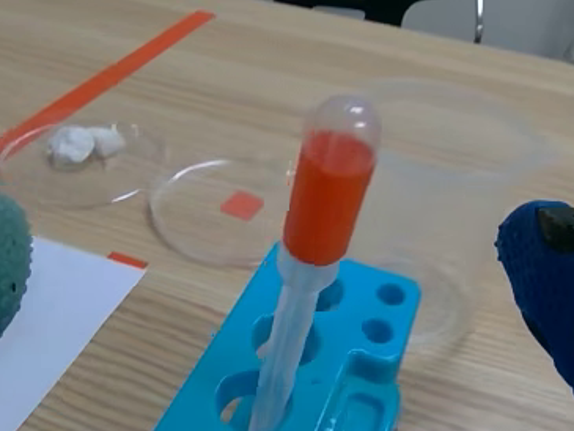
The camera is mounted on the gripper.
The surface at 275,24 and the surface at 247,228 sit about 29.6 cm from each other.
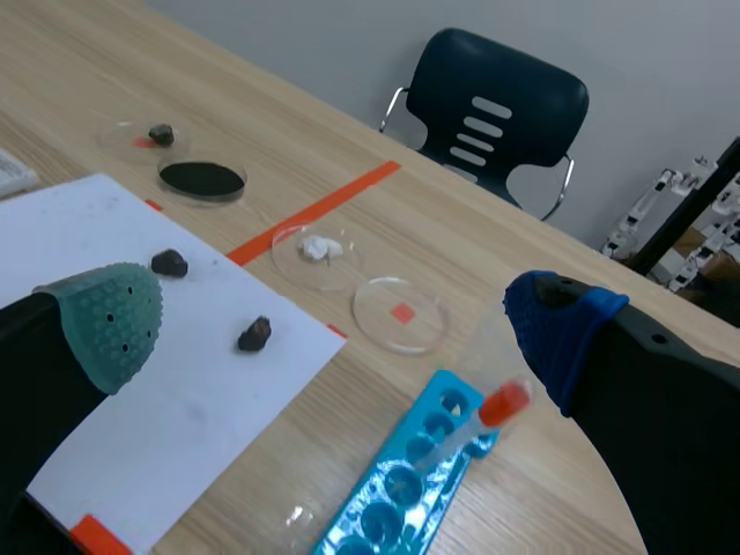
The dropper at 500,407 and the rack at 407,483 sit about 7.9 cm from each other.
